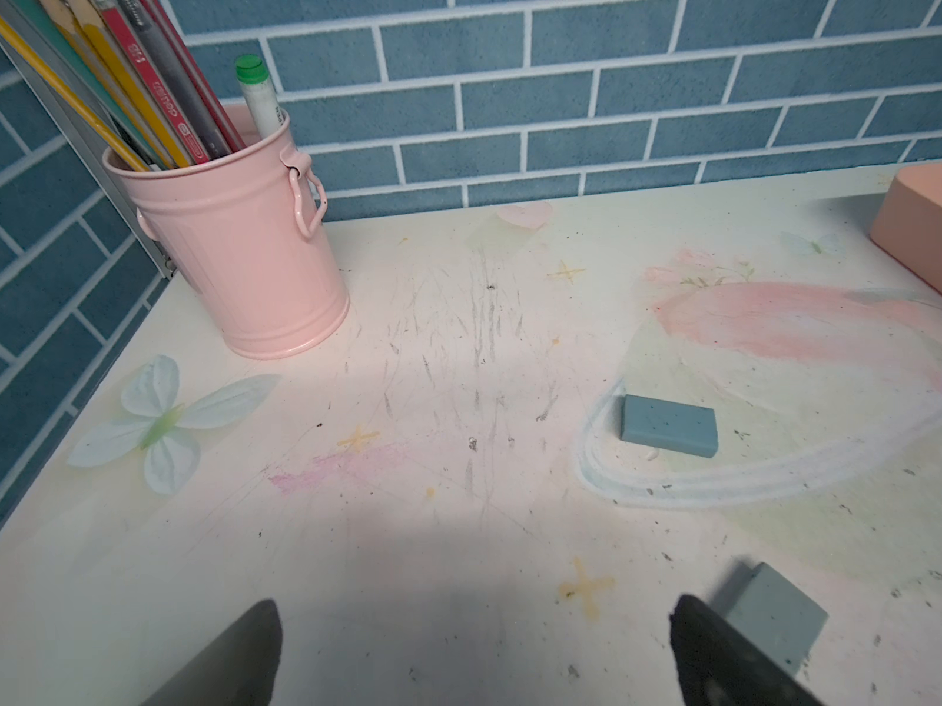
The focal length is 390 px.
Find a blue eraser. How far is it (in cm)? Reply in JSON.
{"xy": [666, 425], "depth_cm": 21.1}
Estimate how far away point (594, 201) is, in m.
0.38
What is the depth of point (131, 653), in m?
0.16
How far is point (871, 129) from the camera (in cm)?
40.4
